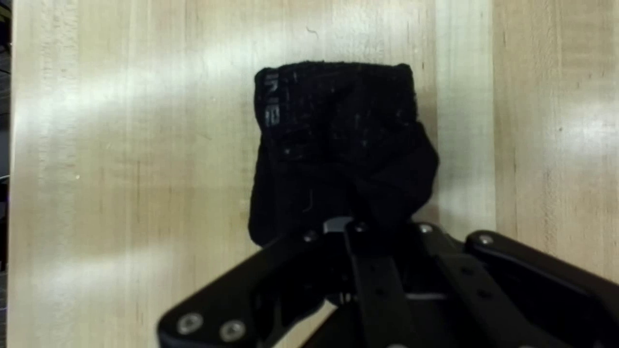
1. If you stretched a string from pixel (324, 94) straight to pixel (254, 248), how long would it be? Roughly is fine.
Pixel (324, 94) and pixel (254, 248) sit about 4 inches from each other.
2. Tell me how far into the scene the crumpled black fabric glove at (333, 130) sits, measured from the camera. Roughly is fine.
The z-distance from the camera to the crumpled black fabric glove at (333, 130) is 5 inches.
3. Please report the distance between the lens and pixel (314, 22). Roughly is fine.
The depth at pixel (314, 22) is 8 inches.
